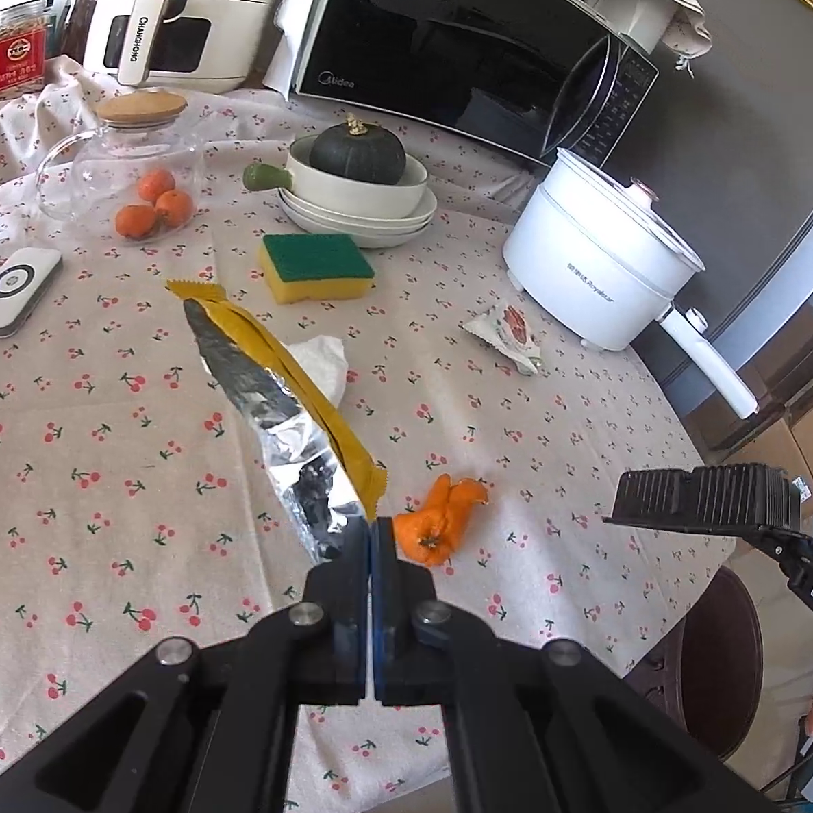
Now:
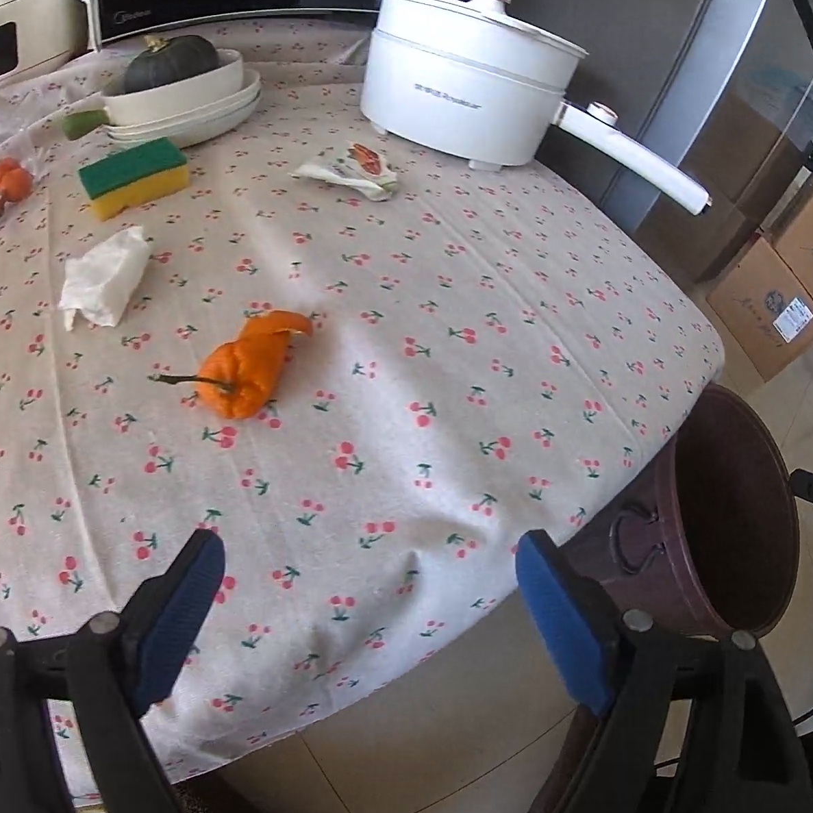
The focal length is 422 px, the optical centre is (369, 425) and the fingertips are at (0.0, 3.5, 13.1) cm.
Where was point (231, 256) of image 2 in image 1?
[410, 397]
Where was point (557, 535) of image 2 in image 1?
[619, 674]
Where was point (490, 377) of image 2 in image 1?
[593, 558]
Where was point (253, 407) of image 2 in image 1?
[442, 558]
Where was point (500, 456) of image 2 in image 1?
[594, 619]
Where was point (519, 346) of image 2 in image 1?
[611, 534]
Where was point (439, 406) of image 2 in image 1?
[564, 578]
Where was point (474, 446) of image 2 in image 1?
[581, 611]
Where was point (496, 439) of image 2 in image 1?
[593, 607]
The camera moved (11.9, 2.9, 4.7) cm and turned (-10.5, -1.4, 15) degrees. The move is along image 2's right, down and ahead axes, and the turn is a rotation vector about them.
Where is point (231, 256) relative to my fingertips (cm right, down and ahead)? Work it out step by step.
In image 1: (410, 397)
Lens distortion: too large to triangulate
Estimated depth ≈ 26.0 cm
Right of the camera ≈ -9.4 cm
Down from the camera ≈ -11.5 cm
Offset = (right, down, depth) - fingertips = (-9.4, -11.5, 26.0) - (0.0, 3.5, 13.1) = (-9.4, -15.0, 12.9) cm
Would the fingertips close on that exact spot? no
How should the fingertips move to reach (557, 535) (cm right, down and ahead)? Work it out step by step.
In image 1: (619, 674)
Lens distortion: too large to triangulate
Estimated depth ≈ 18.8 cm
Right of the camera ≈ 9.3 cm
Down from the camera ≈ 5.4 cm
Offset = (right, down, depth) - fingertips = (9.3, 5.4, 18.8) - (0.0, 3.5, 13.1) = (9.3, 1.9, 5.7) cm
Would the fingertips close on that exact spot? no
